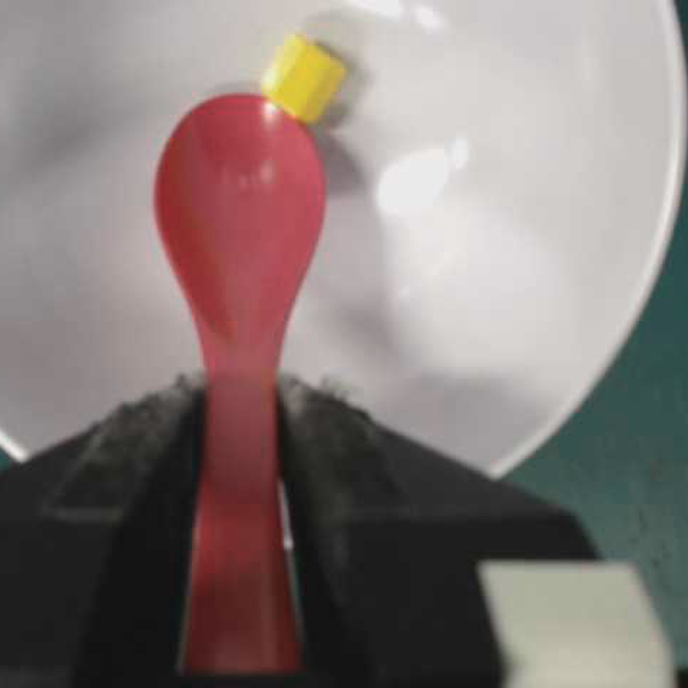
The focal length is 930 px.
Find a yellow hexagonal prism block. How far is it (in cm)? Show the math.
Position in the image: (303, 75)
Endpoints: (272, 60), (334, 97)
Apparent span = sqrt((334 - 272)^2 + (97 - 60)^2) = 72 px
Actual span: about 1.7 cm
Depth = focal length * actual span / apparent span = 930 * 1.7 / 72 = 22.0 cm
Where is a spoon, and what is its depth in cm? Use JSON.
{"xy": [235, 228], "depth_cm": 17.6}
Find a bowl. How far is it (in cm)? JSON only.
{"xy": [518, 287], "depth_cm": 19.7}
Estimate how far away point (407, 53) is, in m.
0.213
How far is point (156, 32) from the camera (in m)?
0.216
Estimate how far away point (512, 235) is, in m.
0.201
